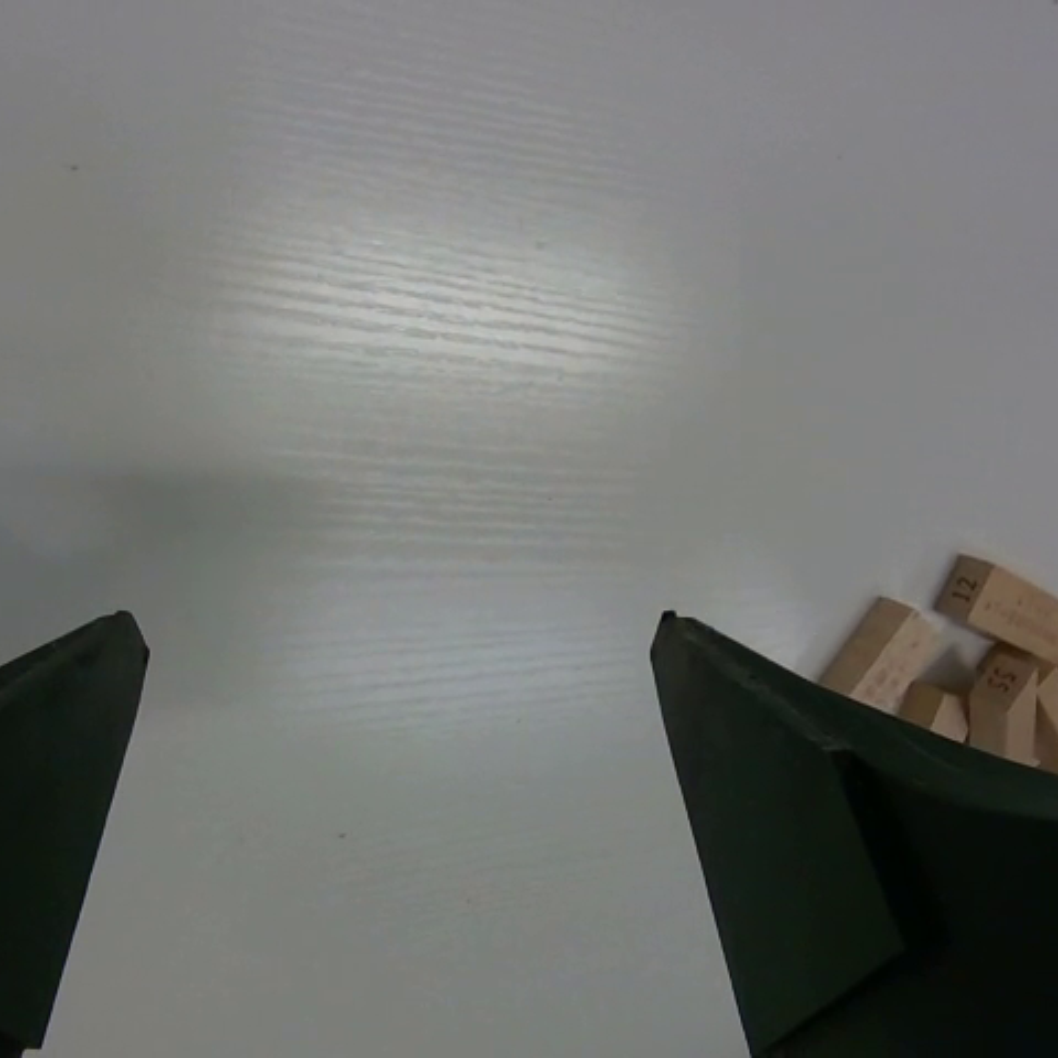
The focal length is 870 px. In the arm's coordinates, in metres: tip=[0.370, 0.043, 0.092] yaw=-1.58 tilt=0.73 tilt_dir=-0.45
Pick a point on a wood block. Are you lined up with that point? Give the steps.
Wood block: at (992, 600)
Where the gripper would land if lowered straight down: (285, 532)
Error right in the picture ≈ 0.270 m
Error up in the picture ≈ -0.050 m
Picture right, in the arm's axes = (cos(yaw), sin(yaw)) = (cos(-1.58), sin(-1.58)) = (-0.009, -1.000)
Picture up, in the arm's axes = (-sin(yaw), cos(yaw)) = (1.000, -0.009)
Move = error right * picture right + error up * picture up = 0.270 * (-0.009, -1.000) + (-0.050) * (1.000, -0.009) = (-0.052, -0.270) m
Goal = tip + move = (0.370, 0.043) + (-0.052, -0.270) = (0.318, -0.227) m
Distance to move = sqrt((-0.052)^2 + (-0.270)^2) = 0.275 m
Lined up (within 0.02 m)? 0.275 >= 0.02, so no
